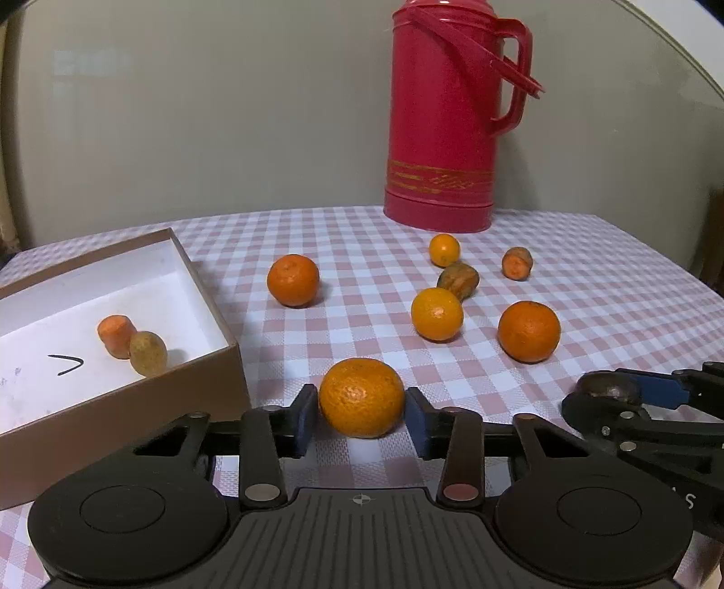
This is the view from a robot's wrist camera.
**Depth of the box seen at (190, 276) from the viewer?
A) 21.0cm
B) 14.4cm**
A)

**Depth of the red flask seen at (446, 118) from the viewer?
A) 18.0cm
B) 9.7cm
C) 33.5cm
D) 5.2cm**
C)

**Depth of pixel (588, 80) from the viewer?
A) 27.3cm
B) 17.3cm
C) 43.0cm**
C)

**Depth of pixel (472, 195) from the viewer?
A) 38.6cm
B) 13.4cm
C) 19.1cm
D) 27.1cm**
A)

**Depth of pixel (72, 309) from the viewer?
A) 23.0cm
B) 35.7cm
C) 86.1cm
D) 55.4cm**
A)

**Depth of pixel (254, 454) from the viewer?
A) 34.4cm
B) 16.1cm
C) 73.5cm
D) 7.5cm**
D)

